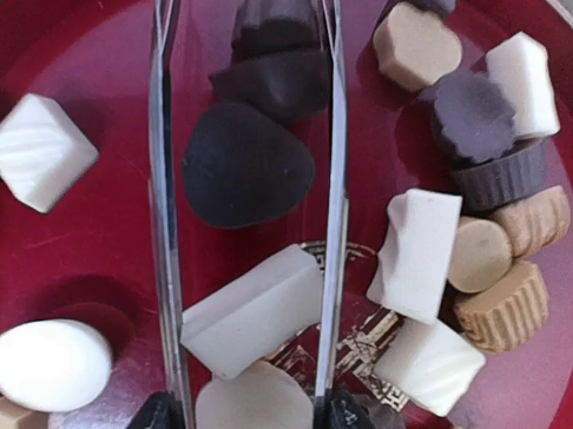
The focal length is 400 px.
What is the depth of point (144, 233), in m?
0.12
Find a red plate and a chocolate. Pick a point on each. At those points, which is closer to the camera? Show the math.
Red plate: pixel (66, 37), depth ≈ 11.9 cm
Chocolate: pixel (247, 169), depth ≈ 9.6 cm
Compare the depths: 9.6 < 11.9
Closer: chocolate
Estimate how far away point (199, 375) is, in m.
0.10
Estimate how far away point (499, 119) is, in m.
0.10
